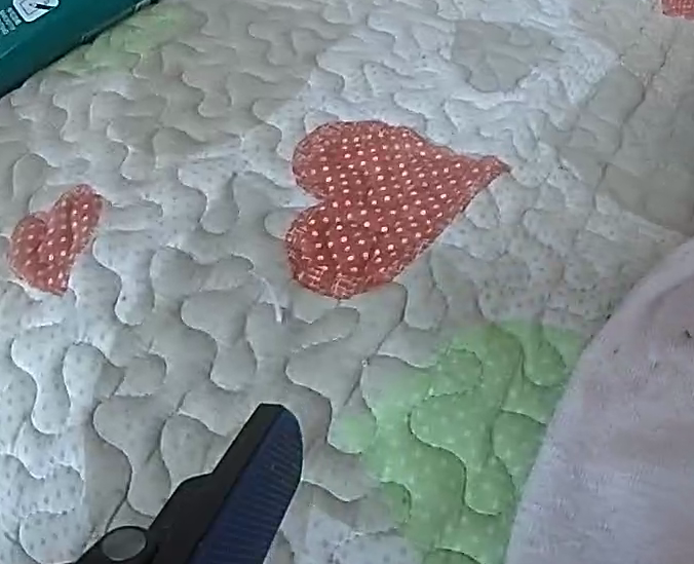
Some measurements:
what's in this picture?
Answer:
a pale quilt with red dotted hearts and green patches, with a black gripper jaw at the bottom, a pale pinkish fabric on the right and part of a teal item in the top left corner.
How do pixel (425, 311) and the heart-patterned quilt at (313, 129) compare, which is closer to the camera?
Answer:
pixel (425, 311)
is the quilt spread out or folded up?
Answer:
it's spread out.
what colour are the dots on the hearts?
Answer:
white
